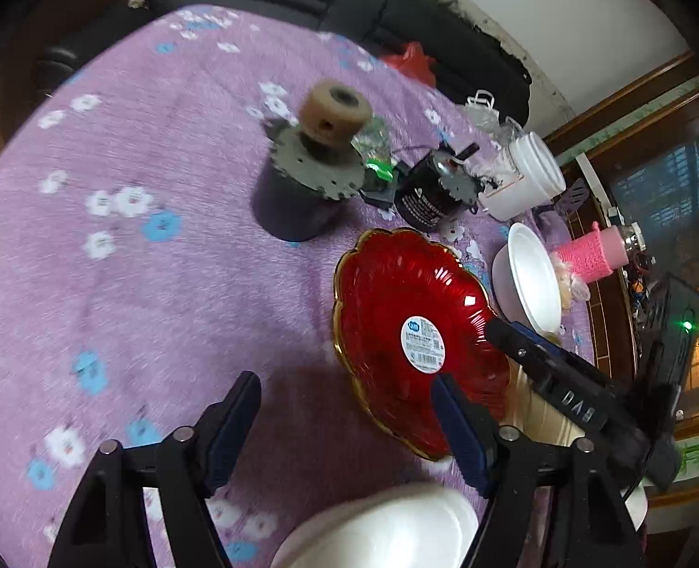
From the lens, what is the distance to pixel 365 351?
0.554 feet

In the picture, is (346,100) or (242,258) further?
(242,258)

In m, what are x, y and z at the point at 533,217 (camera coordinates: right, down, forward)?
(0.321, -0.121, 0.412)

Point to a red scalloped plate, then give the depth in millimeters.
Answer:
[412, 330], 200 millimeters

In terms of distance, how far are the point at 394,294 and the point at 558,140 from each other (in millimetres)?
1609

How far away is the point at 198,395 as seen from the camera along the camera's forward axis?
125 mm

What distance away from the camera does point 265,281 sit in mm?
163

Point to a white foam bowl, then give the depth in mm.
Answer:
(380, 539), 93 mm

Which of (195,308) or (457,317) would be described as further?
(457,317)

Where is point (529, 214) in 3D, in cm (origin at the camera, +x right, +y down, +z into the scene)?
(29.7, -12.0, 39.3)

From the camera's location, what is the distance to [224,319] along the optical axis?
14.5 cm

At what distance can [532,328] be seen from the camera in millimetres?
233

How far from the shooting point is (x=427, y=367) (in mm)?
194

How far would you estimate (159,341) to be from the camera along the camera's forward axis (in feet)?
0.40

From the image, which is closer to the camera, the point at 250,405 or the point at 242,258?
the point at 250,405

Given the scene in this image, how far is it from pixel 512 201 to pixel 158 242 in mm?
350

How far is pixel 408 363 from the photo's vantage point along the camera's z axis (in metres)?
0.19

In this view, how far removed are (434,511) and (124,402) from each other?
17.6 cm

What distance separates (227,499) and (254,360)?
0.273ft
